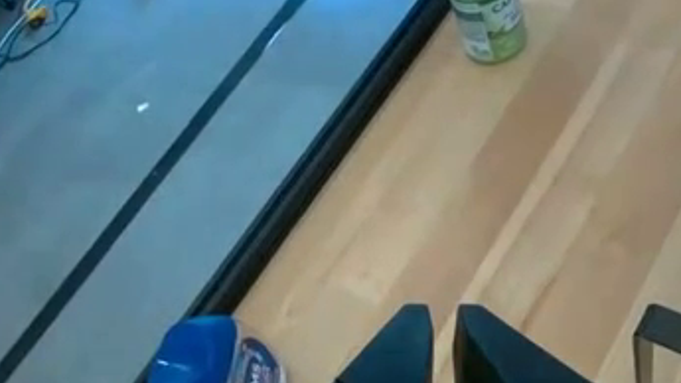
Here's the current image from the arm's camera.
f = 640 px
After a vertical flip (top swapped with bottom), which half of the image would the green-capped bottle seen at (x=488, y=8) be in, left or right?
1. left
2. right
2. right
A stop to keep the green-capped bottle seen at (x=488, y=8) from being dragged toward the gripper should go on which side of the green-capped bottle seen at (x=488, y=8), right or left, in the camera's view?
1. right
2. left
2. left
